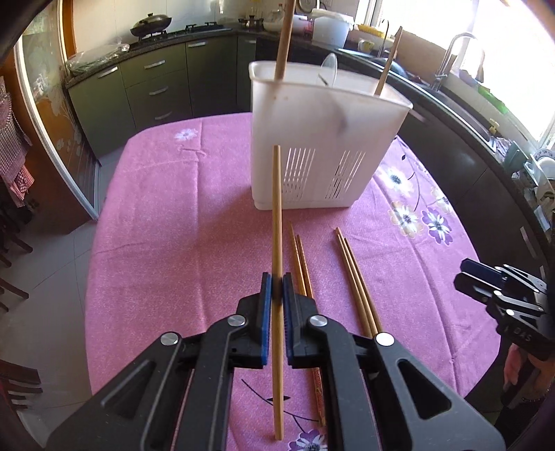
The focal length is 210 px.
Prompt: Range to the pink tablecloth located at (166,242)? Use a full sentence.
Response: The estimated depth of the pink tablecloth located at (166,242) from the camera is 8.7 inches.

Prompt: Give me the range from the camera to the white utensil holder located at (323,145). Use a full sentence.
Response: The z-distance from the camera to the white utensil holder located at (323,145) is 6.9 inches.

Prompt: How long would a straight line from the pink tablecloth located at (166,242) to the light wooden chopstick located at (276,215) be? Use a full sentence.
Response: The pink tablecloth located at (166,242) and the light wooden chopstick located at (276,215) sit about 5.9 inches from each other.

